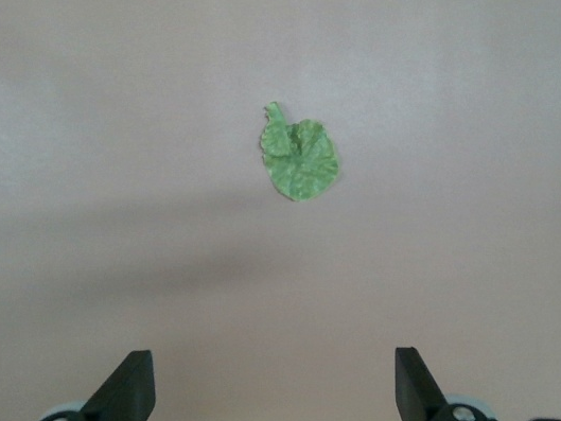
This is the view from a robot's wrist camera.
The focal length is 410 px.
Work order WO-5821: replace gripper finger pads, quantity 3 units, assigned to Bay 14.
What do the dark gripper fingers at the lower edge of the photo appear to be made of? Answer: Plastic or coated metal
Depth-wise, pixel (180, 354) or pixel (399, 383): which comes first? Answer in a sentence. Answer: For pixel (180, 354) versus pixel (399, 383), closer to the camera is pixel (399, 383).
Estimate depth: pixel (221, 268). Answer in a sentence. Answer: Looking through the camera, pixel (221, 268) is about 62.5 centimetres away.
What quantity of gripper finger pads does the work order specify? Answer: The work order specifies a quantity of 3 units.
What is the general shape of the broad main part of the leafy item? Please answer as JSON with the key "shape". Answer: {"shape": "rounded"}
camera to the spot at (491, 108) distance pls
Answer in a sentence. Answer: The distance between the camera and the spot at (491, 108) comes out to 58.6 centimetres.
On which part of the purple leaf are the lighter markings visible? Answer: The leaf is green, not purple.
